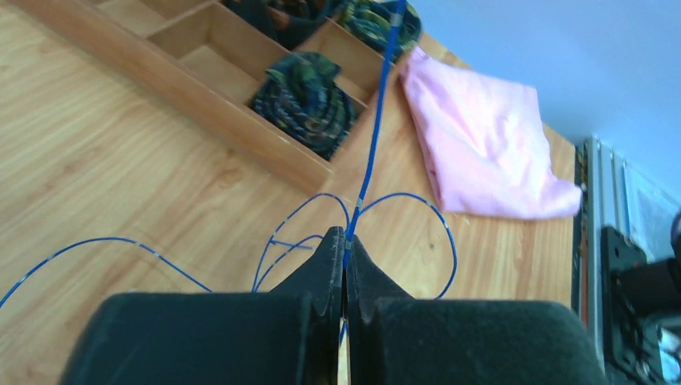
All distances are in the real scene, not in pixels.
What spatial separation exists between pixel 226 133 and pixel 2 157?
0.465 ft

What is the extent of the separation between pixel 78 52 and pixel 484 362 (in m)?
0.366

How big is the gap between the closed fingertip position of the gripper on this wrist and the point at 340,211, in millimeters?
162

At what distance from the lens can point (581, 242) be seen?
445 mm

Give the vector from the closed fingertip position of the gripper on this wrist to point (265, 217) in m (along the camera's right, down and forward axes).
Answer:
(-0.064, -0.001, 0.129)

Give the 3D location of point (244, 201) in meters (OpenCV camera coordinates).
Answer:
(-0.082, 0.005, 0.278)

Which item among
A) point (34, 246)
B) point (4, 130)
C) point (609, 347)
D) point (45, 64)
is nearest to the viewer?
point (34, 246)

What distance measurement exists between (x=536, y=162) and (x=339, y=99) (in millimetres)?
285

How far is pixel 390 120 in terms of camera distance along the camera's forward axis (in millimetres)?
401

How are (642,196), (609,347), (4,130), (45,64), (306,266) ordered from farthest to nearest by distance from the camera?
(642,196) > (609,347) > (45,64) > (4,130) > (306,266)

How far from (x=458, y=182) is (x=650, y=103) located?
438 millimetres

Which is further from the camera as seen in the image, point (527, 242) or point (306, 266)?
point (527, 242)

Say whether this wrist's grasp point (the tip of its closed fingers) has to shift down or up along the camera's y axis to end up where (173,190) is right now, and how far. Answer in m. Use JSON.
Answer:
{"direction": "up", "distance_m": 0.023}

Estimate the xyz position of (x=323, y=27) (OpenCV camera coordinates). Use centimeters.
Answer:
(-2.4, -17.2, 35.2)

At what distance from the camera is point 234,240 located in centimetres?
25.9

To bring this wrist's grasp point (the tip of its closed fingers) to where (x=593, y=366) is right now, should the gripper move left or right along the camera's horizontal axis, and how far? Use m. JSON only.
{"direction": "right", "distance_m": 0.023}

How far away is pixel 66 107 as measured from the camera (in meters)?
0.255

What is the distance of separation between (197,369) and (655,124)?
757mm

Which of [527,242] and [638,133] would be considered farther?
[638,133]

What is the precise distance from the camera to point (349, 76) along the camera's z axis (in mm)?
399

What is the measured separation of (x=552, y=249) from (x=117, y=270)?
0.436m

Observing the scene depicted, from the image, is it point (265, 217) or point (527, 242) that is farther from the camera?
point (527, 242)

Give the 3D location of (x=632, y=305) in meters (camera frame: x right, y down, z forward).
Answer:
(0.324, 0.124, 0.388)

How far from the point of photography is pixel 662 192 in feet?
2.002

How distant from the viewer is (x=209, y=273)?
24.1cm

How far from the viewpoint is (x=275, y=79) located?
10.56 inches

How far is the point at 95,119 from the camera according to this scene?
260 mm
